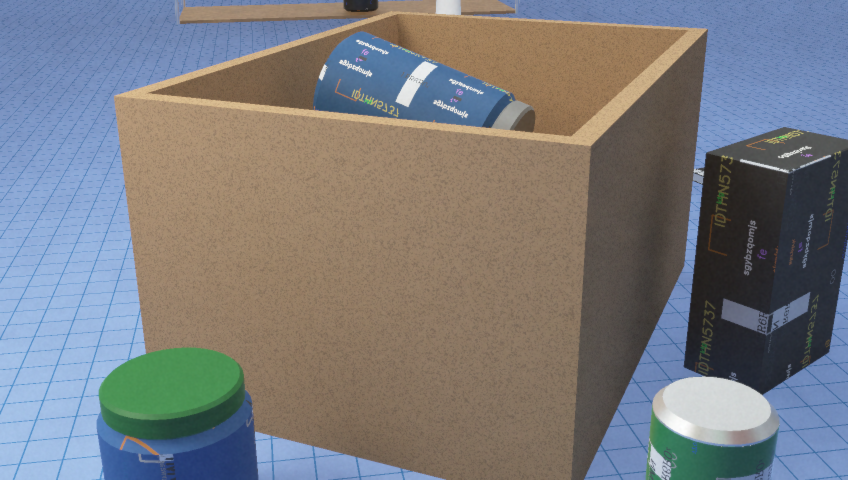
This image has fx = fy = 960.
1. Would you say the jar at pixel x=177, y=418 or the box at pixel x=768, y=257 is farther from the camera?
The box
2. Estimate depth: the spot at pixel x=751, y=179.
25.1in
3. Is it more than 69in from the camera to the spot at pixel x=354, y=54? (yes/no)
No
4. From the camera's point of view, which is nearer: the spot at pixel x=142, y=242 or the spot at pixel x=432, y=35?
The spot at pixel x=142, y=242
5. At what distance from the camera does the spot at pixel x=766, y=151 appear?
25.9in
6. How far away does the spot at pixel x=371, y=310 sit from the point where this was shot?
22.4in
